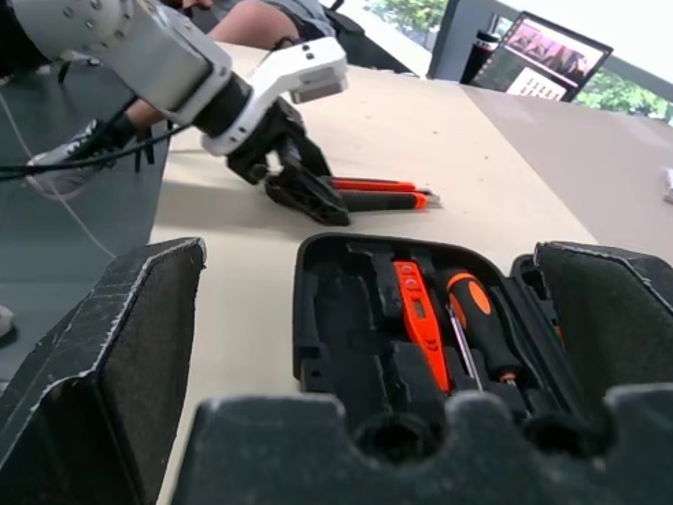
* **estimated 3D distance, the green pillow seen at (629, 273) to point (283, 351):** no green pillow in this image
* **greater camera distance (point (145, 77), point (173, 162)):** point (173, 162)
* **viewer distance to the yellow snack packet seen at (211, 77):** not found
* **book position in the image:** not in view
